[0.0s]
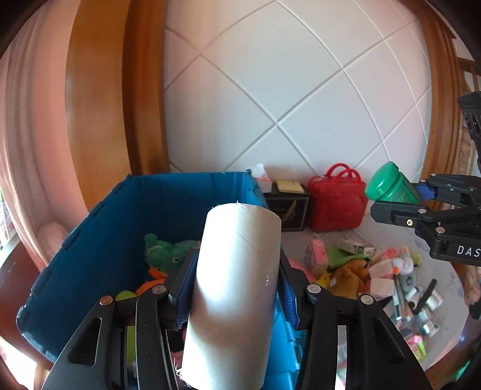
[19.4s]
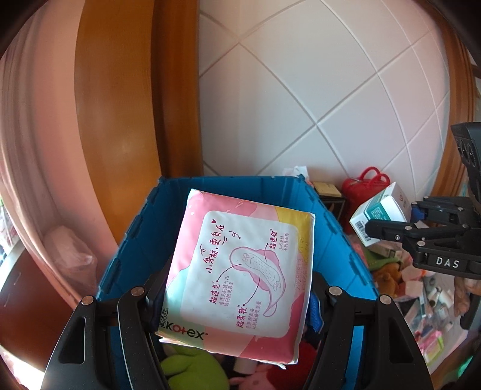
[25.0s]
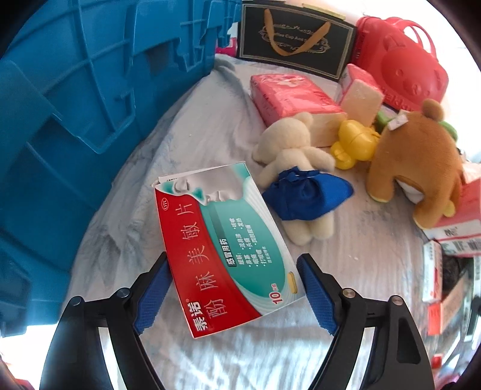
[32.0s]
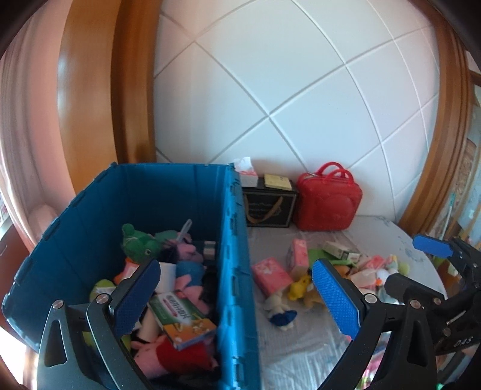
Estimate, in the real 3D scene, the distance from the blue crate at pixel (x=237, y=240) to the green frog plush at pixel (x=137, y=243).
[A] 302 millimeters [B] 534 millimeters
[A]
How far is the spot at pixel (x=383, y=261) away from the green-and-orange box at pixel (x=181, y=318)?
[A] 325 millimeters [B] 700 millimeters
[B]
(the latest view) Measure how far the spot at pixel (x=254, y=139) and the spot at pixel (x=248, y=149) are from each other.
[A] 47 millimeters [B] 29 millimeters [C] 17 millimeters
[A]
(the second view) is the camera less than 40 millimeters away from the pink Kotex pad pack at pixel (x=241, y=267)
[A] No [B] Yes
[A]
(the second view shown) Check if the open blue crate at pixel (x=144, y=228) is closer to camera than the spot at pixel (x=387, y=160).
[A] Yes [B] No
[A]
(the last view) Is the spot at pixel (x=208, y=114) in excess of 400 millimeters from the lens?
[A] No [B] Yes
[B]
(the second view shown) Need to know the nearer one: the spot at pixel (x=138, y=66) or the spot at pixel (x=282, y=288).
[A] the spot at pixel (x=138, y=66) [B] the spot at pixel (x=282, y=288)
[B]
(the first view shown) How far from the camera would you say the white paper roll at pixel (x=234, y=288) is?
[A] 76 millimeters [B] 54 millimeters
[A]
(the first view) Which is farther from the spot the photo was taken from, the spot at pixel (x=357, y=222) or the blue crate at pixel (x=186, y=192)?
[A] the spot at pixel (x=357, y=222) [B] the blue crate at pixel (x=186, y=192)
[A]
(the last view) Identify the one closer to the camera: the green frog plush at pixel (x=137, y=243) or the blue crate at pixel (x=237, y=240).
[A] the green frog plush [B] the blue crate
[B]
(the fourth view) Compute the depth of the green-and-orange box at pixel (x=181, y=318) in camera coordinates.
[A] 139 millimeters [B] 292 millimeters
[B]
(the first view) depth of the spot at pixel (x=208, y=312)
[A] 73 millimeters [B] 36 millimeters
[A]
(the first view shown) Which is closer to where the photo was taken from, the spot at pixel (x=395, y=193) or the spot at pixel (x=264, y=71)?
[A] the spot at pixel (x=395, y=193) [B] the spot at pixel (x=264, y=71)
[A]
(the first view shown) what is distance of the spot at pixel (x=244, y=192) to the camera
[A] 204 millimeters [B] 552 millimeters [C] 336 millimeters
[B]
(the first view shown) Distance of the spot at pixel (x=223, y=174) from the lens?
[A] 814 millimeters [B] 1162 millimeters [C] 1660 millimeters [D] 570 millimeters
[D]
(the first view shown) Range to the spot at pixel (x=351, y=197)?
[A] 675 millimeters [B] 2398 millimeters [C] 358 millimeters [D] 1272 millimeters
[A]
